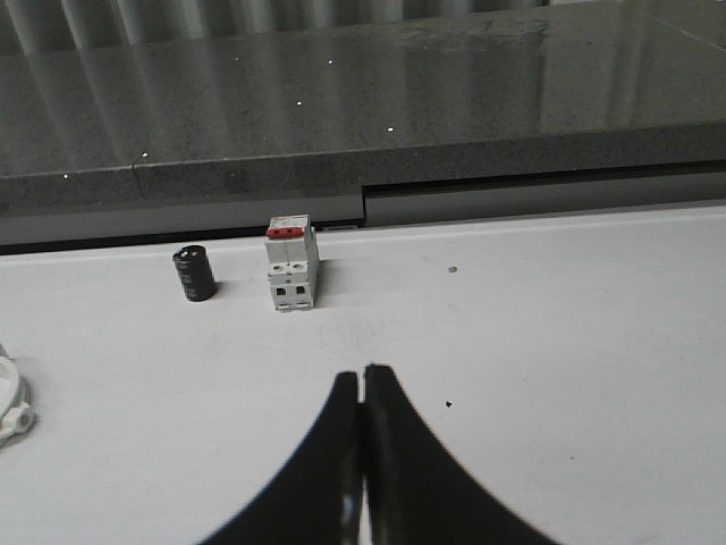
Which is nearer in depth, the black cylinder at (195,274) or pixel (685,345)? pixel (685,345)
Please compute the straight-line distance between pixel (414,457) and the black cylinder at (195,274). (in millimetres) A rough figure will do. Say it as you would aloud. four hundred sixty-four millimetres
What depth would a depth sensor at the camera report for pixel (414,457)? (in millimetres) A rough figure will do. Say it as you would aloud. seventy-nine millimetres
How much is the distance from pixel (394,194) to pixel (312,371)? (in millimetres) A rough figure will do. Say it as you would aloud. two hundred forty millimetres
